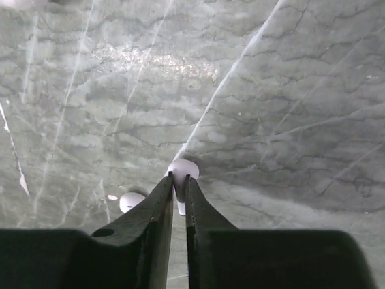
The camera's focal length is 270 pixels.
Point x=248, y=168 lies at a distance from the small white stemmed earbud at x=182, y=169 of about 0.038 m.
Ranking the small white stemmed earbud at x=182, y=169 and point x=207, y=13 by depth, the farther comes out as the small white stemmed earbud at x=182, y=169.
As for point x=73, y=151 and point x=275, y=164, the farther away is point x=73, y=151.
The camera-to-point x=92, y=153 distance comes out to 0.180 m.
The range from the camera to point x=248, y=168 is 0.150 m.
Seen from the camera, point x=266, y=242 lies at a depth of 0.033 m.
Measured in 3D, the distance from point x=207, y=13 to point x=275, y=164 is 0.082 m.
